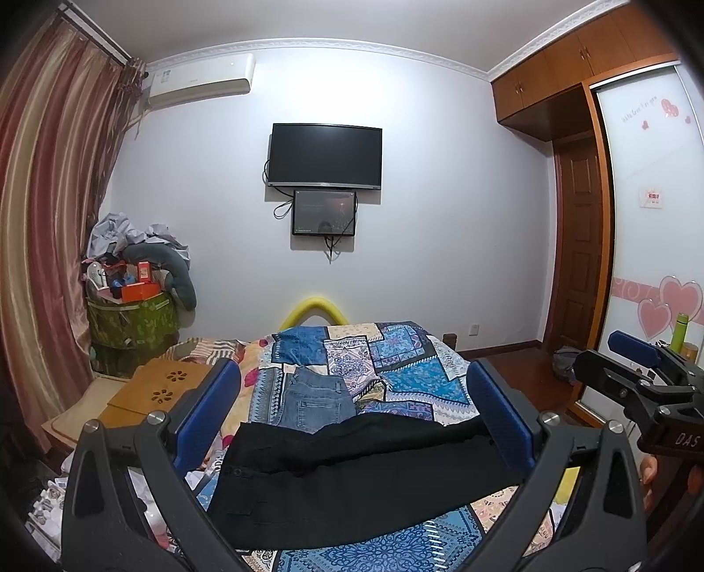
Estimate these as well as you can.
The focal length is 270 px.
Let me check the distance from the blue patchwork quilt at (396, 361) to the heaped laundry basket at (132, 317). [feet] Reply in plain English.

The estimated distance from the heaped laundry basket at (132, 317) to the blue patchwork quilt at (396, 361) is 4.7 feet.

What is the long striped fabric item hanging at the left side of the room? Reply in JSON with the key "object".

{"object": "curtain"}

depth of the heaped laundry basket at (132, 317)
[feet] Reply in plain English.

The heaped laundry basket at (132, 317) sits 3.8 feet from the camera.

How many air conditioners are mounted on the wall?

One

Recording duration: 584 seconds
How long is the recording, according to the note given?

The recording is 584 seconds long.

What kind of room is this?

A bedroom

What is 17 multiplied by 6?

17 multiplied by 6 is 102.

